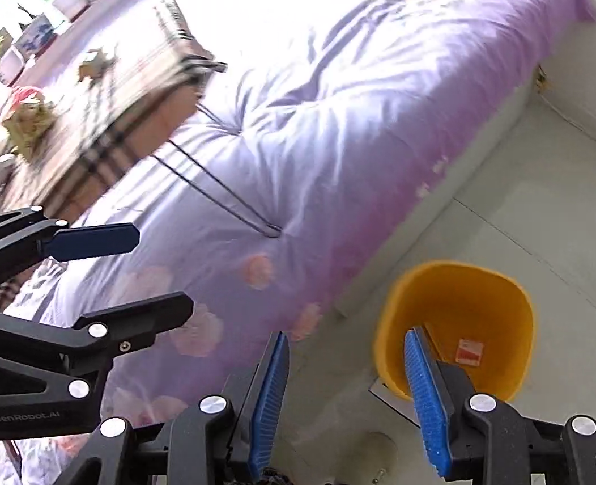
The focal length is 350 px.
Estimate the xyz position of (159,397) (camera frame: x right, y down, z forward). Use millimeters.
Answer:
(-206, 216, 438)

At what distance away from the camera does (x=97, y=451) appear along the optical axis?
61 mm

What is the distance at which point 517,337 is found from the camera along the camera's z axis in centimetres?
44.9

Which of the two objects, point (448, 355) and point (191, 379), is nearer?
point (191, 379)

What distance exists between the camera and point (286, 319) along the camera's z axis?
47.0cm

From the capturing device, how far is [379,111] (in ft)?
1.52

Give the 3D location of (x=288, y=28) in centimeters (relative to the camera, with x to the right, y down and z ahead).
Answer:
(-3.9, -48.6, 69.1)

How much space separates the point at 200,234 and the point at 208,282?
0.08m

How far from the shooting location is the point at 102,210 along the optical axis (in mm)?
627

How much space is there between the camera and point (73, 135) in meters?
0.25

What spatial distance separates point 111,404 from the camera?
43.8cm

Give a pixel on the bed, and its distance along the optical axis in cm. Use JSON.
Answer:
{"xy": [350, 103], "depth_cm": 49.5}

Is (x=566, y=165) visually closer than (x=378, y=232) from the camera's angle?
No

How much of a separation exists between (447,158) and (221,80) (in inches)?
19.29

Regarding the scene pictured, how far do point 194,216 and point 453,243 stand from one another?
0.65 meters

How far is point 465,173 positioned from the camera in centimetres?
84.1

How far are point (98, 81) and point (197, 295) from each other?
0.30 m

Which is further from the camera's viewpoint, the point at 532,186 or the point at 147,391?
the point at 532,186
